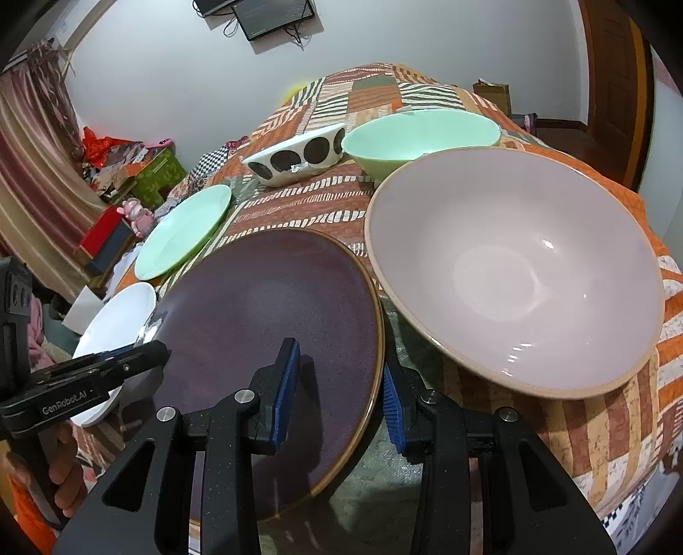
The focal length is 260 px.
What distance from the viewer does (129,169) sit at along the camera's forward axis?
111.4cm

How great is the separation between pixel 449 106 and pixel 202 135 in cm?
167.9

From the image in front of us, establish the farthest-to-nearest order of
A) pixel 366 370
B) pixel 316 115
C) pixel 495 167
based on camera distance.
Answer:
1. pixel 316 115
2. pixel 495 167
3. pixel 366 370

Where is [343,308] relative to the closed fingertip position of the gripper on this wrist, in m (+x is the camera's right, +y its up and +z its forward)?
(0.004, 0.025, 0.001)

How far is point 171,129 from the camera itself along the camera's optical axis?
4.444ft

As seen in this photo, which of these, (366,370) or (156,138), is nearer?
(366,370)

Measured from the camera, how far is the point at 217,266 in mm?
196

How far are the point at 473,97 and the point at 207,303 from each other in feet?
1.987

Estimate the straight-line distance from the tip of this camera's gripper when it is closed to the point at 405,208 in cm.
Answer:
8.5

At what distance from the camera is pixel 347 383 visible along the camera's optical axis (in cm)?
10.6

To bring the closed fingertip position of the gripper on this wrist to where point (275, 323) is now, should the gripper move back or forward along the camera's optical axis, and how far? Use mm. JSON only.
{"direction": "forward", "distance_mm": 20}

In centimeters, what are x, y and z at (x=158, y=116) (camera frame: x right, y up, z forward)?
(-122.0, 116.4, 125.0)

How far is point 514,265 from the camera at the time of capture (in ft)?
0.428

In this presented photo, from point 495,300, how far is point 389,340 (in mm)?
63

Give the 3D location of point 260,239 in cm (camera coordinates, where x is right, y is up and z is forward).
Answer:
(-5.5, 3.3, 19.1)

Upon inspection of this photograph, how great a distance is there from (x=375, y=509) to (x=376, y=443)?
29mm

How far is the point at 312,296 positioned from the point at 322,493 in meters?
0.103

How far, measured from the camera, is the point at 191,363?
154 millimetres

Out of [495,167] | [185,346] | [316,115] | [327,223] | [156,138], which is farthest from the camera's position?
[156,138]

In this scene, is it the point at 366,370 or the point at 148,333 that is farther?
the point at 148,333

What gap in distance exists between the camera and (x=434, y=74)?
1.113 m

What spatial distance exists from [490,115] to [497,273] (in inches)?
17.34

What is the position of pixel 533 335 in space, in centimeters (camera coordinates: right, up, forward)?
(9.8, -2.5, 10.0)

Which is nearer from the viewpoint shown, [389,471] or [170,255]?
[389,471]

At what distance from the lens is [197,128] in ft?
4.548

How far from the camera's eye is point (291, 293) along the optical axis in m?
0.157

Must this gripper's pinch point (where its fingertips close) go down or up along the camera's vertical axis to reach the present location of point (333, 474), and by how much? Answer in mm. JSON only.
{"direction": "down", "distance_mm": 37}
